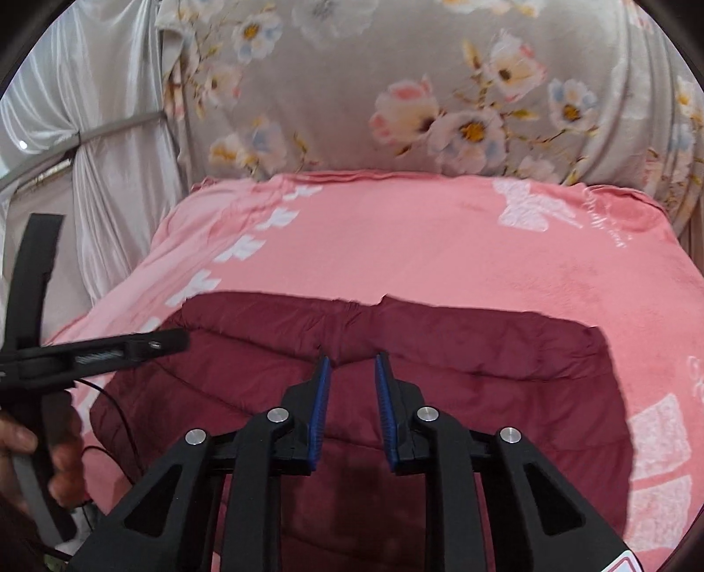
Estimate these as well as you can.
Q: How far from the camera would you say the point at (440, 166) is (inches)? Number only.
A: 26.0
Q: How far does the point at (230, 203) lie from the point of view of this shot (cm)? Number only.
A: 68.6
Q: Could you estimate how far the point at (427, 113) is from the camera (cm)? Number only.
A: 54.0
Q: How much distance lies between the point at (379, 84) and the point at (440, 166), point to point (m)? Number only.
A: 0.277
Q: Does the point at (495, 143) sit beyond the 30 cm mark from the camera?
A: yes
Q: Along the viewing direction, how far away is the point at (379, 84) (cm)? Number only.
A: 50.4
